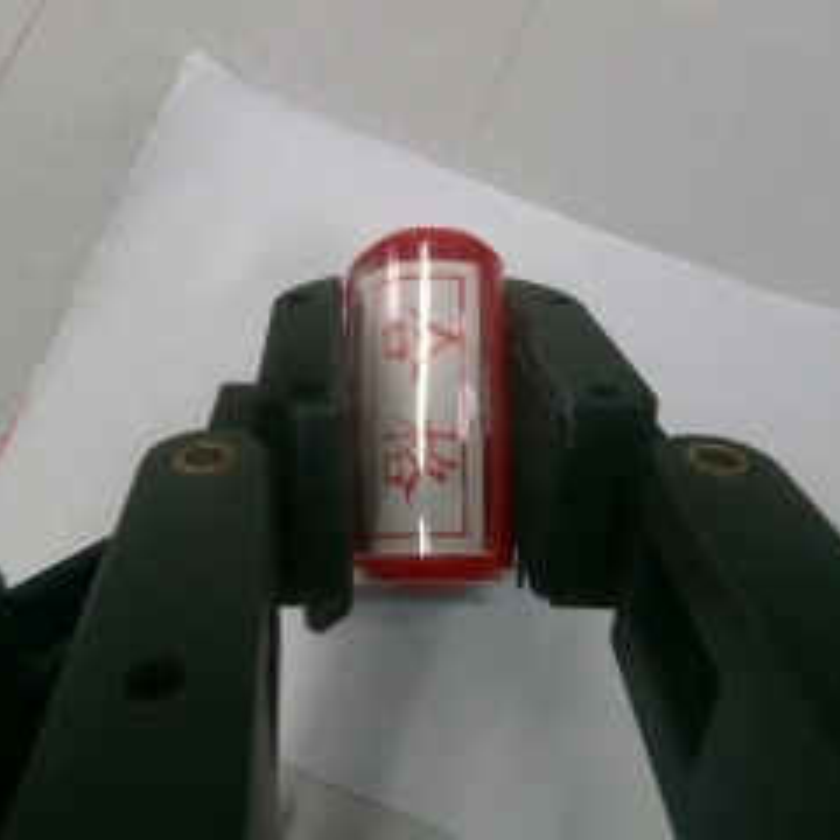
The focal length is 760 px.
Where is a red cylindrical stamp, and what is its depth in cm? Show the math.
Position in the image: (425, 330)
Opposite edges: (423, 228), (435, 585)
Apparent span = sqrt((435 - 423)^2 + (585 - 228)^2) = 357 px
True span ≈ 4.9 cm
Depth = focal length * true span / apparent span = 760 * 4.9 / 357 = 10.4 cm
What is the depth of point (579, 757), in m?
0.12
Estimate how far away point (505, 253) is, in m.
0.14
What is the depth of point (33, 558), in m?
0.13
